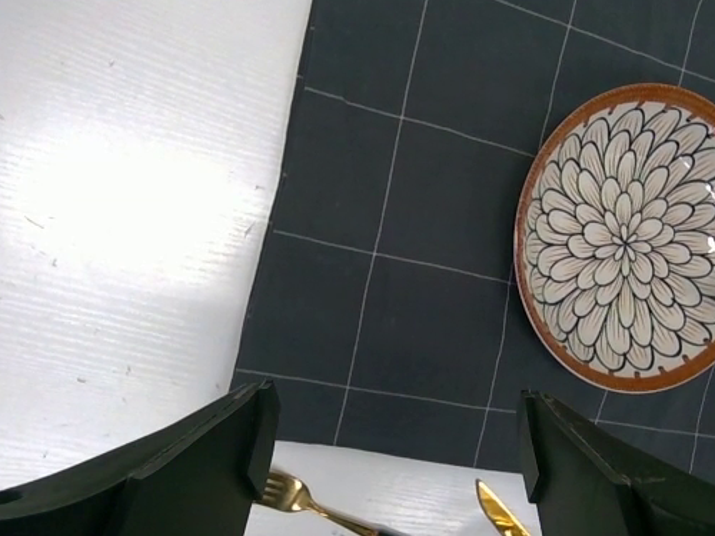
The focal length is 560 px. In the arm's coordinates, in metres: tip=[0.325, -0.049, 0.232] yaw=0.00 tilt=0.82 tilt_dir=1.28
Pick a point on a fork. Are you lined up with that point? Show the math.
Fork: pixel (288, 493)
Spot straight below the gripper: (307, 331)
Gap right in the picture ~ -0.013 m
Gap up in the picture ~ -0.108 m
Picture right, in the arm's axes = (cos(yaw), sin(yaw)) = (cos(0.00), sin(0.00)) = (1.000, 0.000)
Picture up, in the arm's axes = (-sin(yaw), cos(yaw)) = (0.000, 1.000)
Move = gap right * picture right + gap up * picture up = -0.013 * (1.000, 0.000) + (-0.108) * (0.000, 1.000) = (-0.013, -0.108) m
Goal = tip + move = (0.325, -0.049) + (-0.013, -0.108) = (0.312, -0.157) m
Distance to move = sqrt((-0.013)**2 + (-0.108)**2) = 0.109 m
Lined up (within 0.02 m)? 0.109 >= 0.02, so no
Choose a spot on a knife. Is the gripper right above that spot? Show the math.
Knife: pixel (496, 512)
Spot straight below the gripper: (307, 331)
Gap right in the picture ~ 0.138 m
Gap up in the picture ~ -0.138 m
Picture right, in the arm's axes = (cos(yaw), sin(yaw)) = (cos(0.00), sin(0.00)) = (1.000, 0.000)
Picture up, in the arm's axes = (-sin(yaw), cos(yaw)) = (0.000, 1.000)
Move = gap right * picture right + gap up * picture up = 0.138 * (1.000, 0.000) + (-0.138) * (0.000, 1.000) = (0.138, -0.138) m
Goal = tip + move = (0.325, -0.049) + (0.138, -0.138) = (0.463, -0.187) m
Distance to move = sqrt(0.138**2 + (-0.138)**2) = 0.195 m
Lined up (within 0.02 m)? 0.195 >= 0.02, so no
